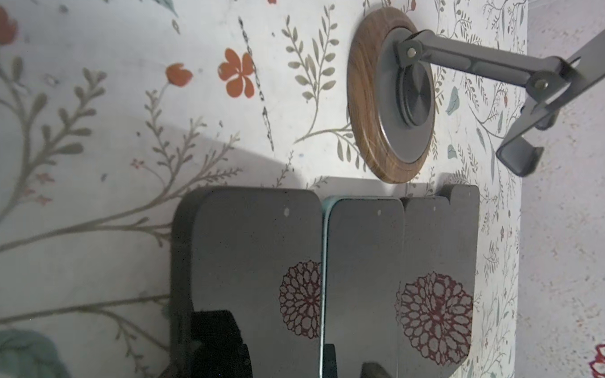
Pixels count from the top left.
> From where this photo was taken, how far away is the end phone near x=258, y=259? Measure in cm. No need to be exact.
10 cm
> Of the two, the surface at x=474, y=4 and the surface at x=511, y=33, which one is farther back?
the surface at x=511, y=33
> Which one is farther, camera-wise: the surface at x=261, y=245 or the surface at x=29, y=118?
the surface at x=261, y=245
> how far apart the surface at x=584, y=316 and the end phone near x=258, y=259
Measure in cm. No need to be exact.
58 cm
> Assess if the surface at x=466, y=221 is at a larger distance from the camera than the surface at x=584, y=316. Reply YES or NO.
NO
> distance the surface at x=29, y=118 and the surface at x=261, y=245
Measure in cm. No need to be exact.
7 cm
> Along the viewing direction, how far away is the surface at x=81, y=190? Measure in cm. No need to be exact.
7 cm
